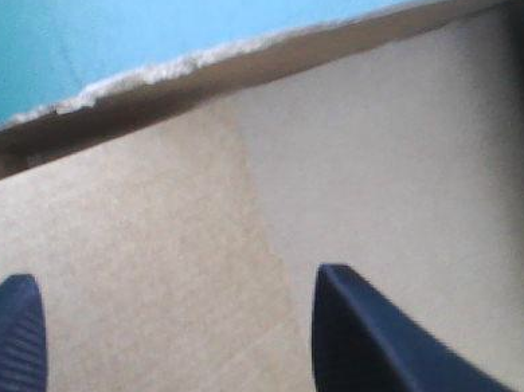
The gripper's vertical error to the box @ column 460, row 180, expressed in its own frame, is 5 centimeters down.
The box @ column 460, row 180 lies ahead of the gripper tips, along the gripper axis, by 18 centimeters.
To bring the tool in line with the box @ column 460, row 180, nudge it right.
